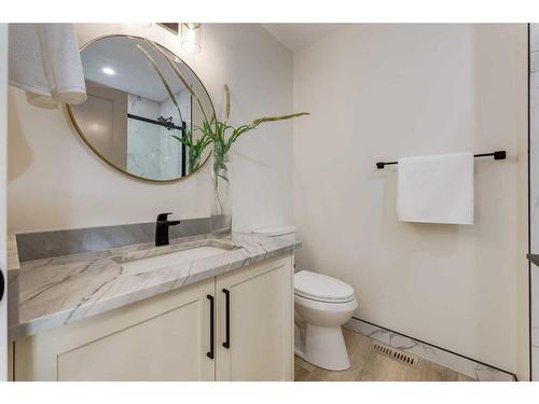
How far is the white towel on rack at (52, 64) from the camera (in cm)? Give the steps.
Edges: (47, 23), (47, 106)
True size ≈ 20.8 cm
Size in the image = 106 - 23 = 83 px
Focal length ≈ 240 px
Distance = focal length · true size / size in the image = 240 · 20.8 / 83 = 60.1 cm
